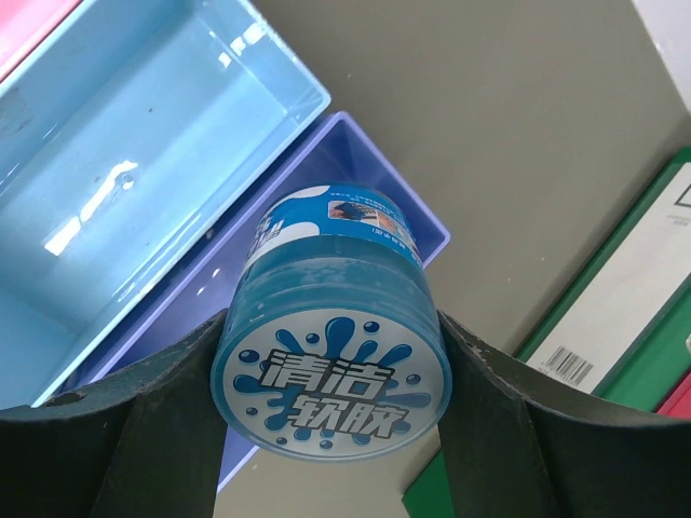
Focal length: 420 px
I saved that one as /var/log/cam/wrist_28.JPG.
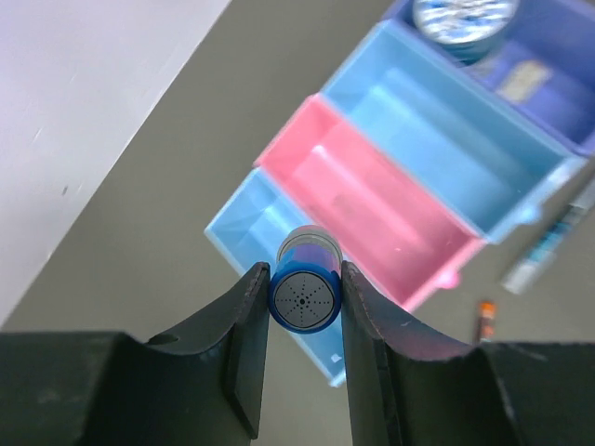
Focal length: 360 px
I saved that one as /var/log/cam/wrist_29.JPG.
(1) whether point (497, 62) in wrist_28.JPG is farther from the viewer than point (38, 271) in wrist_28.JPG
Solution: yes
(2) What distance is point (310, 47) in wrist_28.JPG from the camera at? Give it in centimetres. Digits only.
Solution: 21.6
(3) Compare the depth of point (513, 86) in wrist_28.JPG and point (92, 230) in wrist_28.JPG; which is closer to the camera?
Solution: point (92, 230) in wrist_28.JPG
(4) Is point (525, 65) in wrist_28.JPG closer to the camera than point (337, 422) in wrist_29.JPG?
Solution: yes
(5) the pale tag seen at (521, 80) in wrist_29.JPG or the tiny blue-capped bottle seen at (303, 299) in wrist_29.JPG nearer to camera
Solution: tiny blue-capped bottle
